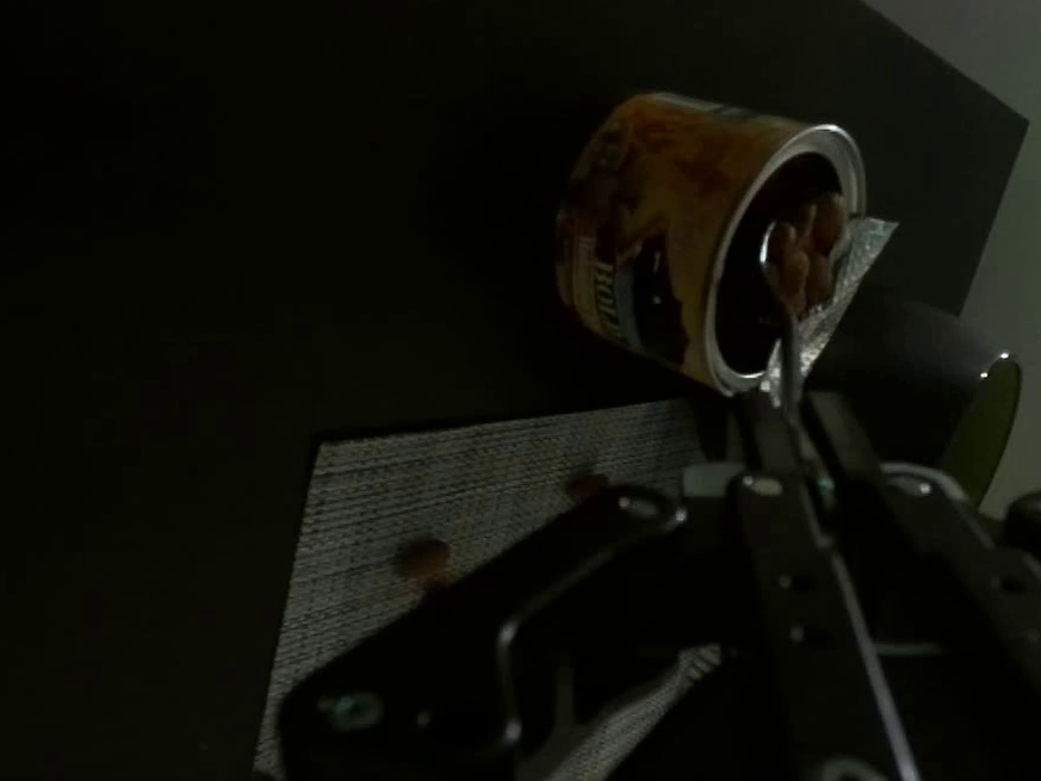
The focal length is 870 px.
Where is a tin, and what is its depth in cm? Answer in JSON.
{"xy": [648, 233], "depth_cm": 23.5}
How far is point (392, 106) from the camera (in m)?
0.209
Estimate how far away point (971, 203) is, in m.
0.539
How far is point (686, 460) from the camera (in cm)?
37.9
